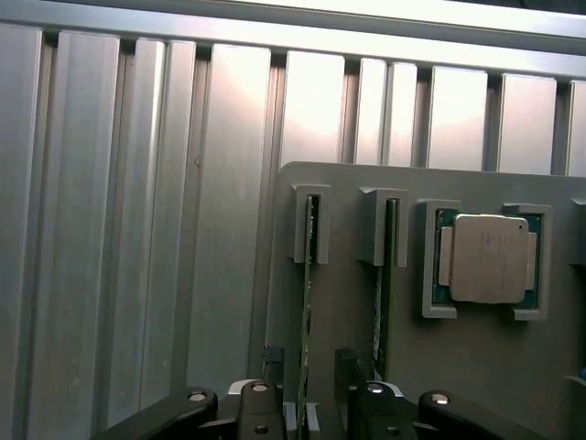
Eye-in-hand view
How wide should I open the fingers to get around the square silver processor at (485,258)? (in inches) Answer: Roughly 1.6in.
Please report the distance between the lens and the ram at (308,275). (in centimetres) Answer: Roughly 16.2cm.
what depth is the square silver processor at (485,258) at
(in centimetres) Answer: Roughly 17.4cm.
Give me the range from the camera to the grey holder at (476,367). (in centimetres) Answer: Roughly 18.8cm.
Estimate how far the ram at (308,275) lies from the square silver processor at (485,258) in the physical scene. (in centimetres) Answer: Roughly 8.8cm.
